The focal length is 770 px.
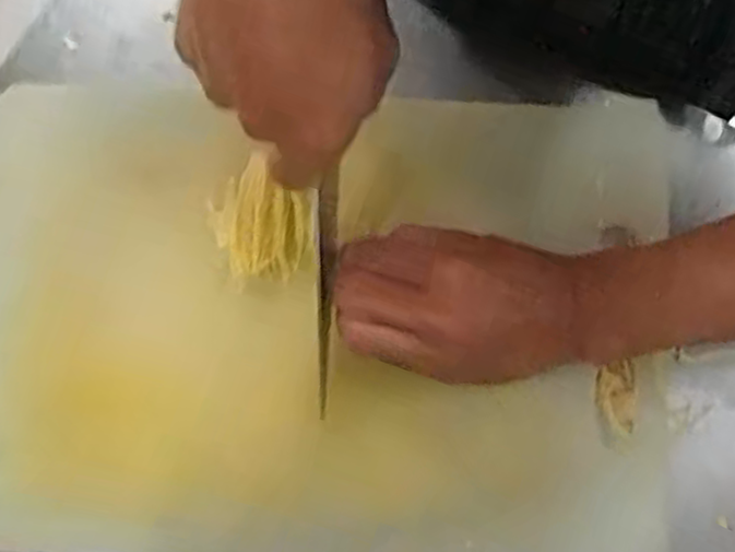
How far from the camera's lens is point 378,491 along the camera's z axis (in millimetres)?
408

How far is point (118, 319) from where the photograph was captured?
1.528 ft

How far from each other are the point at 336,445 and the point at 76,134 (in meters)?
0.24

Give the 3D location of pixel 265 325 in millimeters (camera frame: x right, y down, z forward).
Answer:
(-55, 27, 444)

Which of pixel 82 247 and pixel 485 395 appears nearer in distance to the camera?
pixel 485 395

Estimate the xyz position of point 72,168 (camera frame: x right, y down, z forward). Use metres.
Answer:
(-0.172, -0.064, 0.483)

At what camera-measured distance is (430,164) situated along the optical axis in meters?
0.44

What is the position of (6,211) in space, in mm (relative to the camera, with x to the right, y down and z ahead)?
(-206, -38, 479)

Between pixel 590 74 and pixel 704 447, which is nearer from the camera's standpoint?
pixel 704 447

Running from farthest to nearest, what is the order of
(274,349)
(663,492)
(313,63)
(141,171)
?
(141,171) > (274,349) > (663,492) > (313,63)

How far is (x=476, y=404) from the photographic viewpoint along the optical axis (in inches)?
16.43

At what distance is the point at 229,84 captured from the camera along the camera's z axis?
1.035 feet

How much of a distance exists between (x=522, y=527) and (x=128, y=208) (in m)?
0.29

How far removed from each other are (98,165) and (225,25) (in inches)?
8.56

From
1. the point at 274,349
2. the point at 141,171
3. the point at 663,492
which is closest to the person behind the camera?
the point at 663,492

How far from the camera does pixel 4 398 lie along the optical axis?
46.2 cm

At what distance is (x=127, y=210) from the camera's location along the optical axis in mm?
477

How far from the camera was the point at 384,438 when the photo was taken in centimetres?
41.2

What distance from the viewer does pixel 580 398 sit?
410mm

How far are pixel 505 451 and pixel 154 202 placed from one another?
0.822ft

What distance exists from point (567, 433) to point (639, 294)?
0.321 ft

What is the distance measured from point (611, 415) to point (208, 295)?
0.779ft

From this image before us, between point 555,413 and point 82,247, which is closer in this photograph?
point 555,413
